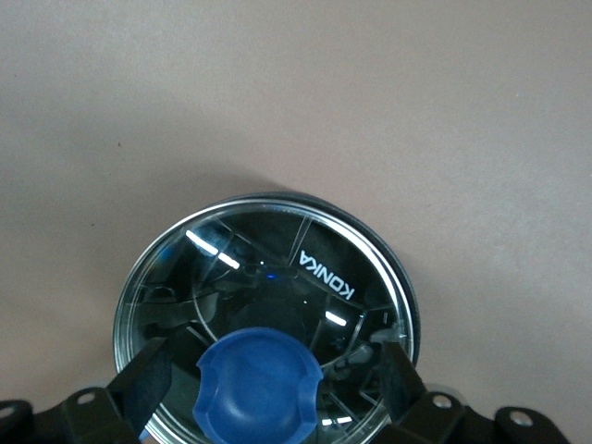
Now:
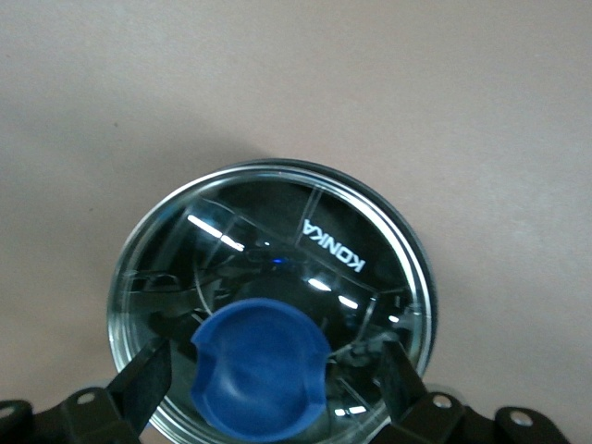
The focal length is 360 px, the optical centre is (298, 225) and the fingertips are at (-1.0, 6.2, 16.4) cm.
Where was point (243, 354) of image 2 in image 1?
[243, 377]
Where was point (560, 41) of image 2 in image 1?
[537, 82]
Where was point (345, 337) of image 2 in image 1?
[335, 354]
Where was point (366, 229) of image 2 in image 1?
[357, 259]
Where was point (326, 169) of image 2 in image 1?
[321, 204]
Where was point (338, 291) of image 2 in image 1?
[328, 309]
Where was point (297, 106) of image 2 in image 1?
[294, 134]
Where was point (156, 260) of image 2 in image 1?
[155, 273]
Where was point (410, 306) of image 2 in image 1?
[396, 323]
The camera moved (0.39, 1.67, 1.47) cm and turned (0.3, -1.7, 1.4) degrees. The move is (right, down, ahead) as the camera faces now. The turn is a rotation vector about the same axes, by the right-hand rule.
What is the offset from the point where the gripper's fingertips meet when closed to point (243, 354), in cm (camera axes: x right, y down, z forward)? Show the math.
Match in image 1: (243, 377)
Lens distortion: small
Corrected for the turn = (243, 377) rotated by (-0.3, 1.7, -1.4) degrees = (258, 380)
Disparity in y = 380 - 354 = 26 px
Pixels from centre = 380 - 225 = 155 px
Depth = (focal length × move down - pixels from centre × move ahead) / disparity = (360 × 1.67 - 155 × 1.47) / 26 = (601.2 - 227.85) / 26 = 373.35 / 26 = 14.4 cm
Right of the camera = (x - centre x) × depth / focal length = (243 - 298) × 14.4 / 360 = -2.2 cm
Down from the camera = (y - centre y) × depth / focal length = (354 - 225) × 14.4 / 360 = 5.2 cm
From the fingertips = (right, down, depth) - fingertips = (-2.2, 5.2, 14.4) - (-1.0, 6.2, 16.4) = (-1.2, -1.0, -2.0) cm
Between the fingers? maybe
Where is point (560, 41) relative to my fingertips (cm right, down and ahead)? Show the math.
Match in image 1: (537, 82)
Lens distortion: small
Corrected for the turn = (537, 82) rotated by (-0.3, 1.7, -1.4) degrees = (549, 75)
Disparity in y = 75 - 41 = 34 px
Pixels from centre = 75 - 225 = -150 px
Depth = (focal length × move down - pixels from centre × move ahead) / disparity = (360 × 1.67 - (-150) × 1.47) / 34 = (601.2 - (-220.5)) / 34 = 821.7 / 34 = 24.2 cm
Right of the camera ≈ 17.8 cm
Down from the camera ≈ -12.6 cm
From the fingertips = (right, down, depth) - fingertips = (17.8, -12.6, 24.2) - (-1.0, 6.2, 16.4) = (18.8, -18.8, 7.8) cm
Between the fingers? no
